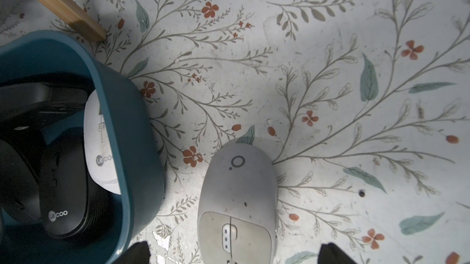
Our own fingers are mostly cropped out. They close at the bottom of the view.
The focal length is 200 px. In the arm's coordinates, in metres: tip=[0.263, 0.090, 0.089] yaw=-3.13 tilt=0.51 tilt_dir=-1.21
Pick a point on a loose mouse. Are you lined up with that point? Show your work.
Loose mouse: pixel (237, 200)
Spot straight below the gripper: (249, 220)
Offset right in the picture ≈ -0.009 m
Offset up in the picture ≈ 0.012 m
Picture right, in the arm's axes = (cos(yaw), sin(yaw)) = (cos(-3.13), sin(-3.13)) = (-1.000, -0.012)
Picture up, in the arm's axes = (-sin(yaw), cos(yaw)) = (0.012, -1.000)
Move = offset right · picture right + offset up · picture up = -0.009 · (-1.000, -0.012) + 0.012 · (0.012, -1.000) = (0.009, -0.012) m
New position = tip + move = (0.263, 0.090) + (0.009, -0.012) = (0.272, 0.078) m
Distance to move = √(0.009² + (-0.012)²) = 0.015 m
Lined up (within 0.02 m)? 0.015 < 0.02, so yes
